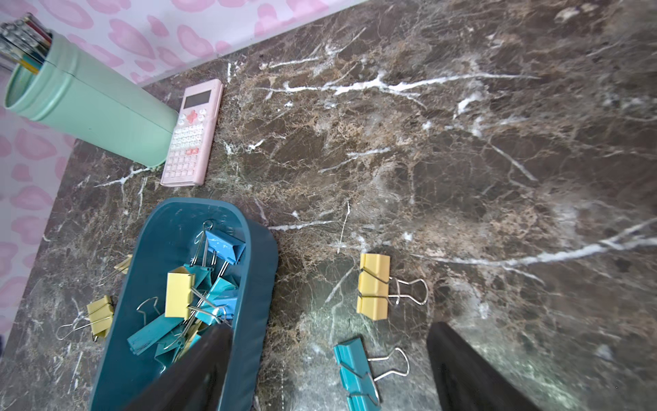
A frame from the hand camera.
(1) What is the up/down distance the TCP must travel in the tool frame to align with the cup, in millimetres? Roughly is fine. Leave out the unit. Positive means up.
Solution: 66
(2) How far does the TCP still need to travel forward to reach the level of the yellow clip at x=373, y=285, in millimetres? Roughly is fine. Leave out the unit.
Solution: 86
(3) Going by the picture from the wrist, should the gripper shift up or shift down to point at the teal clip at x=355, y=370?
Solution: down
(4) In the gripper's frame of reference, is the calculator up or down from the jaws' axis, and how much, in millimetres? Roughly is fine. Leave out the unit. Count up as positive.
Solution: 20
